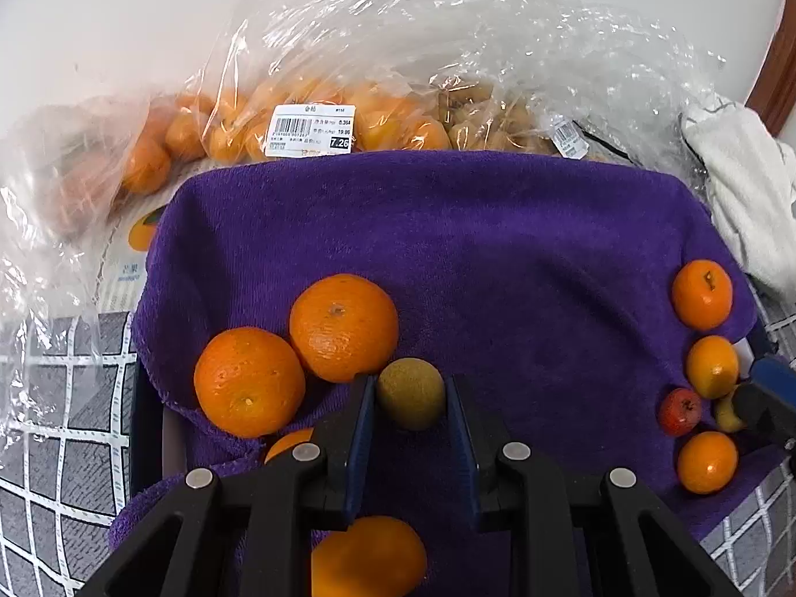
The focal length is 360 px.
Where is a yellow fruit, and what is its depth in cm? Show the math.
Position in the image: (409, 387)
Edge pixels: (387, 366), (438, 418)
Size in pixels = sqrt((438 - 387)^2 + (418 - 366)^2) = 73 px
Physical size ≈ 2.6 cm
Distance from the camera = focal length * physical size / size in pixels = 360 * 2.6 / 73 = 12.8 cm
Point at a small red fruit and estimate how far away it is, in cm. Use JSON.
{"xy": [679, 413], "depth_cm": 12.4}
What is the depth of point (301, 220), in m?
0.169
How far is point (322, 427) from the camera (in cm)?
9.1
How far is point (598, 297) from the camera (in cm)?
16.9
